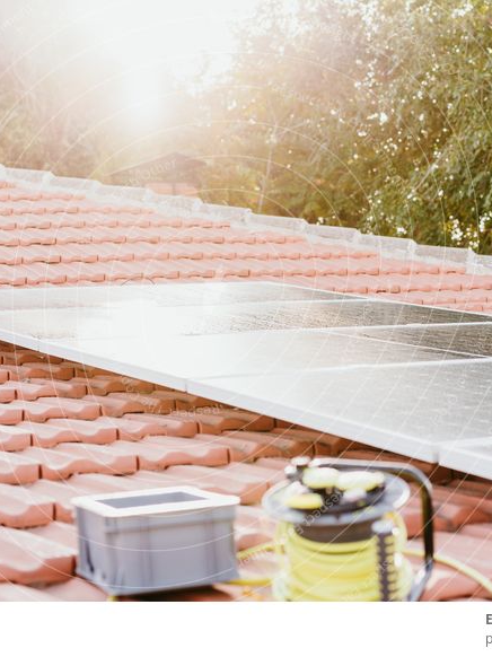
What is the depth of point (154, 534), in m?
2.145
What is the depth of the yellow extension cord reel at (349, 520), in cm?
205.1
